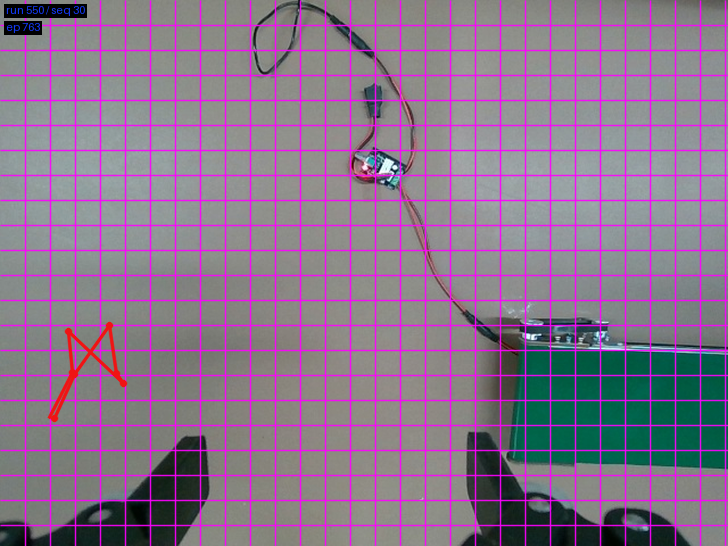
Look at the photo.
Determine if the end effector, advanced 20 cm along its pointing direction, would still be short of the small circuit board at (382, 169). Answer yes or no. yes
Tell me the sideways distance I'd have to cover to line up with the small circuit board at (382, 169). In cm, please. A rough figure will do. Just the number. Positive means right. 3
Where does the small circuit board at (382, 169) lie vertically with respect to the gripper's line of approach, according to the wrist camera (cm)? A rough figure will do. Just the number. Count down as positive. -16
